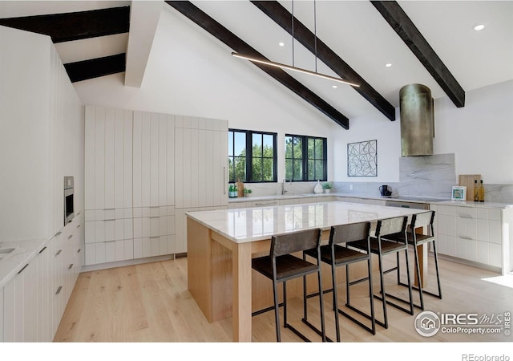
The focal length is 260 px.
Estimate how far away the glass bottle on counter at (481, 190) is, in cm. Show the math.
Endpoints: (481, 179), (481, 202)
Physical span ≈ 34.6 cm
Span in pixels = 202 − 179 = 23 px
Distance from the camera = focal length × physical span ÷ span in pixels = 260 × 34.6 ÷ 23 = 391.1 cm
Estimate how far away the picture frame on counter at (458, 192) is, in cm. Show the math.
Endpoints: (458, 185), (458, 200)
Physical span ≈ 24.0 cm
Span in pixels = 200 − 185 = 15 px
Distance from the camera = focal length × physical span ÷ span in pixels = 260 × 24.0 ÷ 15 = 416.0 cm
